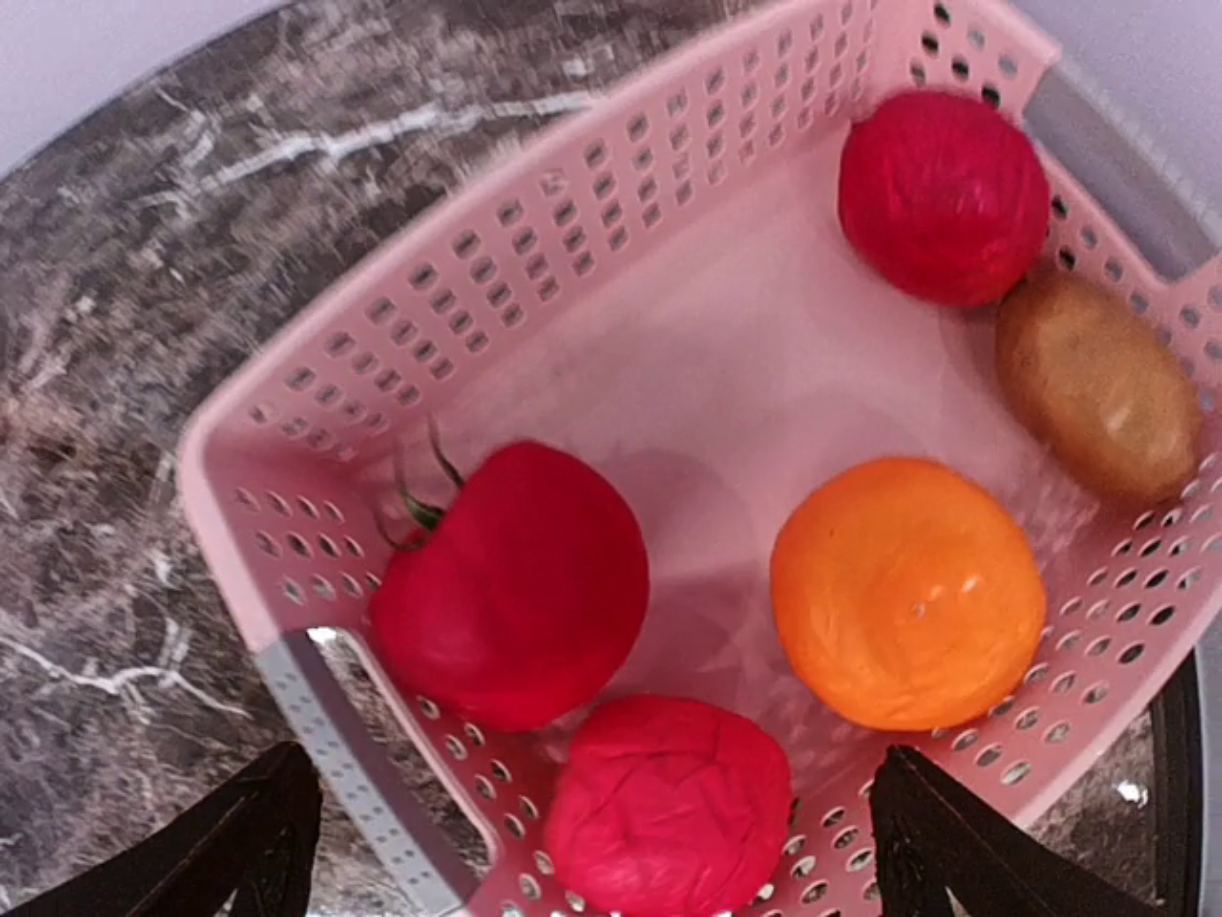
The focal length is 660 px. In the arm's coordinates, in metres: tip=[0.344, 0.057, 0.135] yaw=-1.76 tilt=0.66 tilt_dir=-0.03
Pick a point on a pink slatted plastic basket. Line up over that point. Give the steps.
Pink slatted plastic basket: at (646, 300)
Spot straight below the gripper: (626, 722)
Offset right in the picture: about 0.004 m
Offset up in the picture: about 0.136 m
Picture right, in the arm's axes = (cos(yaw), sin(yaw)) = (cos(-1.76), sin(-1.76)) = (-0.188, -0.982)
Picture up, in the arm's axes = (-sin(yaw), cos(yaw)) = (0.982, -0.188)
Move = offset right * picture right + offset up * picture up = 0.004 * (-0.188, -0.982) + 0.136 * (0.982, -0.188) = (0.133, -0.029) m
Goal = tip + move = (0.344, 0.057) + (0.133, -0.029) = (0.477, 0.028) m
Distance to move = sqrt(0.133^2 + (-0.029)^2) = 0.136 m
Already lined up (within 0.02 m)? 0.136 >= 0.02, so no
